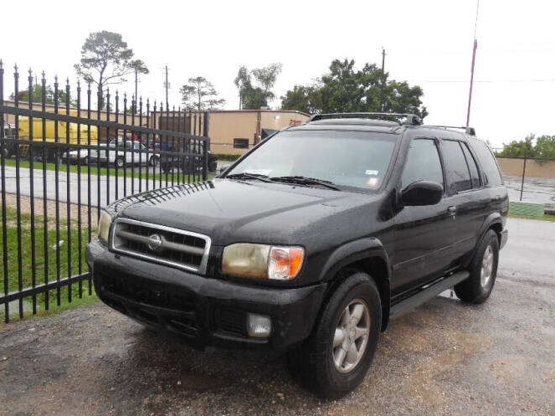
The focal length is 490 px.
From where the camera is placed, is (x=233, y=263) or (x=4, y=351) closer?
(x=233, y=263)

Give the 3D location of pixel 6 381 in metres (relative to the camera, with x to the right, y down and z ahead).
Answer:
(-1.82, 1.17, 3.27)

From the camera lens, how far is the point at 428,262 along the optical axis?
4169 mm

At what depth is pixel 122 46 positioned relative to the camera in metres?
73.3

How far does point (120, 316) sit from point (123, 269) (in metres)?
1.60

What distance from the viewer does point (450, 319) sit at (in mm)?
4945

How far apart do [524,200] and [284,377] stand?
19.2m

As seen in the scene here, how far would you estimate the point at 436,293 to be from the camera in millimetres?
4344

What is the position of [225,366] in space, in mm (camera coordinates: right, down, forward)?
(-386, 1179, 3606)

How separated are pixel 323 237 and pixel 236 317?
693 mm

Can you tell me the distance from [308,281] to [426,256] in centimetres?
171

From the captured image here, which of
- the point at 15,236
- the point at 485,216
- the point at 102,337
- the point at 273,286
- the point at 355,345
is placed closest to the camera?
the point at 273,286

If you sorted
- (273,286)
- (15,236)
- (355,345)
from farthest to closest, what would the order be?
(15,236), (355,345), (273,286)

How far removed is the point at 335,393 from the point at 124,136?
3.29m

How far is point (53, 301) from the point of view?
199 inches

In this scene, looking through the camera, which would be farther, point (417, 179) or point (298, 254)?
point (417, 179)

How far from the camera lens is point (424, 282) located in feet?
14.1

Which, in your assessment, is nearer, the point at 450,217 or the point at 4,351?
the point at 4,351

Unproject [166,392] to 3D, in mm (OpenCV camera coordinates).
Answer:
(-736, 1223, 3200)

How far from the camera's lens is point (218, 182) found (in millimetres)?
4058

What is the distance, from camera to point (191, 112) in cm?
598

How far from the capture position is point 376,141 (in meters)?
4.05

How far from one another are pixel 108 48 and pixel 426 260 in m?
77.7
